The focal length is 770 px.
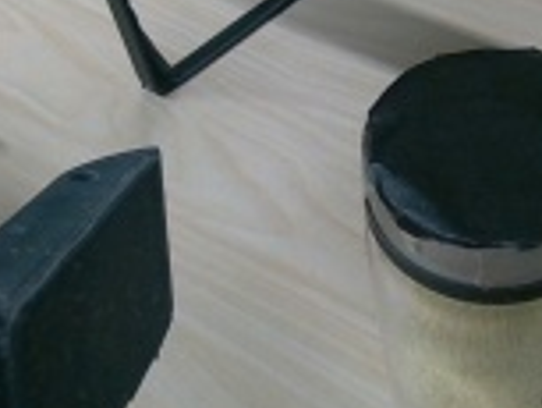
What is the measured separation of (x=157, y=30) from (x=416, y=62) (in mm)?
134

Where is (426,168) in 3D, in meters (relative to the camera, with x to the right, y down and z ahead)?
(0.031, -0.007, 0.149)

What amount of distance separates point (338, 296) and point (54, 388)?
20.1 cm

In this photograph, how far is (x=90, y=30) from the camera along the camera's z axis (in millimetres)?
403

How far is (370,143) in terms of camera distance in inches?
6.15

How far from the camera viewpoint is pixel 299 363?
253 mm

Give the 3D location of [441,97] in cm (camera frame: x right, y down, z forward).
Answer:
(3.6, -2.3, 16.0)

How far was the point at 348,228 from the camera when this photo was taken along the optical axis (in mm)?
284

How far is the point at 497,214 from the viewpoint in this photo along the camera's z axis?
0.14m

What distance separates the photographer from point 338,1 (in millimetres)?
381

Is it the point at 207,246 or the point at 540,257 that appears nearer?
the point at 540,257

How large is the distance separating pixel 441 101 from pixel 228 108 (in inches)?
7.56

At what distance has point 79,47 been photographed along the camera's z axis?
1.292ft

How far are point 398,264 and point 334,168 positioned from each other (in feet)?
0.49

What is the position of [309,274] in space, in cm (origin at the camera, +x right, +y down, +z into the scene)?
(1.5, 2.5, 27.4)

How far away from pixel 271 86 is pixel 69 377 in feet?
0.93

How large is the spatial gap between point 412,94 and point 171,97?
207mm

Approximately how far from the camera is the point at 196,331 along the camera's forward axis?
27.0cm

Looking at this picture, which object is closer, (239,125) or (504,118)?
(504,118)

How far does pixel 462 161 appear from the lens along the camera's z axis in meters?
0.15

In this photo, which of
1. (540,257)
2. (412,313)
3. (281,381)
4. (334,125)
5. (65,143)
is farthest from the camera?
(65,143)

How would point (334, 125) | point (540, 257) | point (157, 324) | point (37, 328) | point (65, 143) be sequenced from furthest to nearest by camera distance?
point (65, 143) > point (334, 125) > point (540, 257) > point (157, 324) > point (37, 328)

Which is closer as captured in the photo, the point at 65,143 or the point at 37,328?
the point at 37,328
